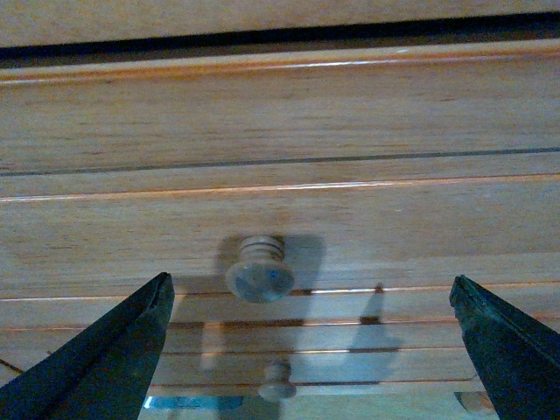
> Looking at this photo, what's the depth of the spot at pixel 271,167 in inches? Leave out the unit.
3.8
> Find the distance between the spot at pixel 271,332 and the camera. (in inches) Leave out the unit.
7.5
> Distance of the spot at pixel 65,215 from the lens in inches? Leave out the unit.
4.4
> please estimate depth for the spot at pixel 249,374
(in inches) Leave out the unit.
9.5
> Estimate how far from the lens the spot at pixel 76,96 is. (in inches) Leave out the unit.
3.1
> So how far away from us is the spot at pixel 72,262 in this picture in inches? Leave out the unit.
5.2
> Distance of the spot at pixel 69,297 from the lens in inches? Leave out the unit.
6.0
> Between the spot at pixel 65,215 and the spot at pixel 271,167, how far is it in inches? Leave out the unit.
2.8
